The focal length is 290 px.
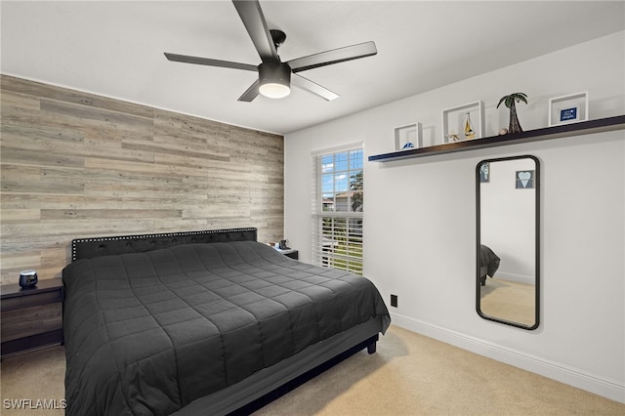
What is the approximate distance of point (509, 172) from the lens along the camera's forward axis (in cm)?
256

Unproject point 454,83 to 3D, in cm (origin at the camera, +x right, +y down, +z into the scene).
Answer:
(142, -124, 291)

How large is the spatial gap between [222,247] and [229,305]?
1523 mm

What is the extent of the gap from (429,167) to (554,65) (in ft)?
4.13

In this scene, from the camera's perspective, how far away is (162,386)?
4.63ft

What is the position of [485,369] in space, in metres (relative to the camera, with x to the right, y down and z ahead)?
(1.46, 1.36, 2.46)

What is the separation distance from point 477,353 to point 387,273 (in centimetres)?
116

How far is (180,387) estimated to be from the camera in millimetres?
1466

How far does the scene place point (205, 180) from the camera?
392 cm

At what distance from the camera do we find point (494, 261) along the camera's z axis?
2660 mm

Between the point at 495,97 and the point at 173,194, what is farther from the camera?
the point at 173,194

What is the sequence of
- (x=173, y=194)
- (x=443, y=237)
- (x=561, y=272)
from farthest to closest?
(x=173, y=194)
(x=443, y=237)
(x=561, y=272)

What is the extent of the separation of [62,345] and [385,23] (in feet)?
13.2

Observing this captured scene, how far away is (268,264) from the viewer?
133 inches

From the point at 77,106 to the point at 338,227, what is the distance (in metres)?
3.30

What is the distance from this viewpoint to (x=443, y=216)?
300 cm

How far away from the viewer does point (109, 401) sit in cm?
129

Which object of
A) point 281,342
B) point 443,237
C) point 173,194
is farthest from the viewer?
point 173,194

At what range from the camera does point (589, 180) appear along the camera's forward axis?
2193 millimetres

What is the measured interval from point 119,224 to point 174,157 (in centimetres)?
100

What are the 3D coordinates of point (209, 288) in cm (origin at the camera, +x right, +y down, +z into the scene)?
(-87, 68, 245)

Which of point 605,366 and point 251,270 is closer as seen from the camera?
point 605,366
